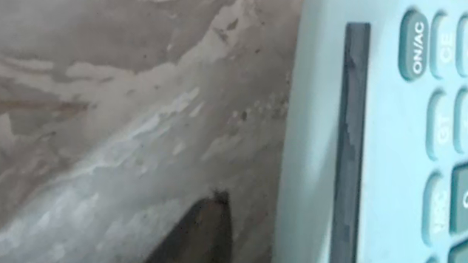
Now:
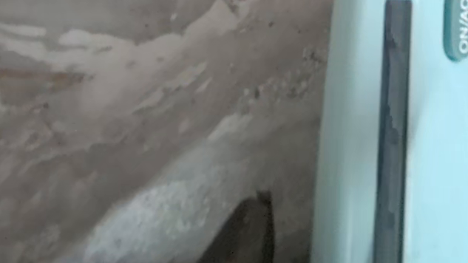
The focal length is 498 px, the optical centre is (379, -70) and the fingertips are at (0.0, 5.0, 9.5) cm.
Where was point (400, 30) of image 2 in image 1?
[359, 52]
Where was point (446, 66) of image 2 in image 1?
[400, 85]
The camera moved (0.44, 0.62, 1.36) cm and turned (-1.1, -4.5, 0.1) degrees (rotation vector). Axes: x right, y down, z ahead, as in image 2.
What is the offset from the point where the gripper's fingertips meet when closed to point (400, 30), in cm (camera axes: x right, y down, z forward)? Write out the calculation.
Match in image 1: (359, 52)
Lens distortion: small, but non-square pixels can throw off triangulation
Depth by eye ~ 10.2 cm
Right of the camera ~ 0.4 cm
Down from the camera ~ 1.9 cm
Offset = (right, down, depth) - fingertips = (0.4, 1.9, 10.2) - (0.0, 5.0, 9.5) = (0.4, -3.1, 0.7) cm
Is that point where the fingertips would close? no
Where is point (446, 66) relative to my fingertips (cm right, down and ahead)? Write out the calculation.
Match in image 1: (400, 85)
Lens distortion: small, but non-square pixels can throw off triangulation
Depth by eye ~ 11.1 cm
Right of the camera ~ 1.5 cm
Down from the camera ~ 2.8 cm
Offset = (right, down, depth) - fingertips = (1.5, 2.8, 11.1) - (0.0, 5.0, 9.5) = (1.5, -2.2, 1.6) cm
Is that point where the fingertips would close? no
